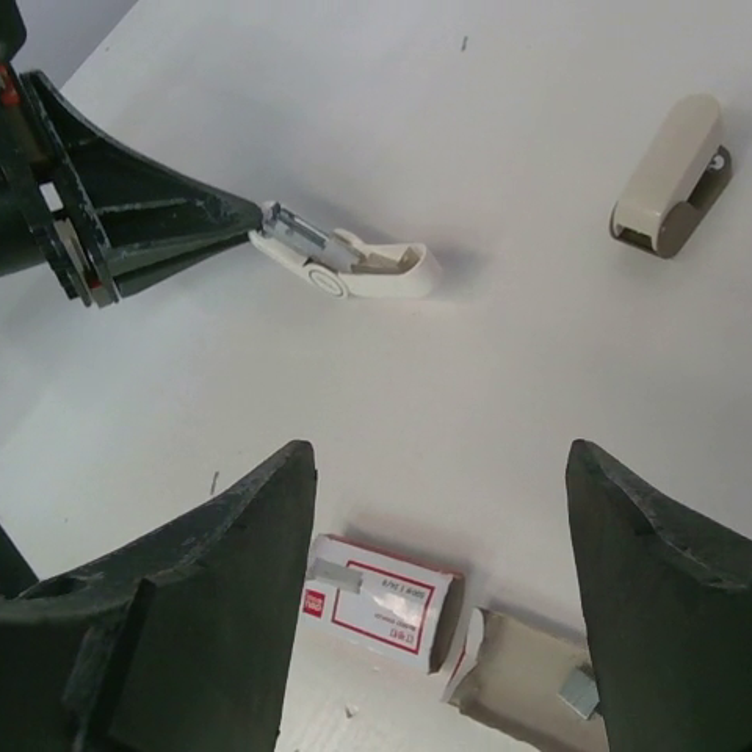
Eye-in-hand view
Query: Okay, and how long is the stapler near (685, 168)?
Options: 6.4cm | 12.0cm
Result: 6.4cm
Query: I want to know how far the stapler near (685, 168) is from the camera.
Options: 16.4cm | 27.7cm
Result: 27.7cm
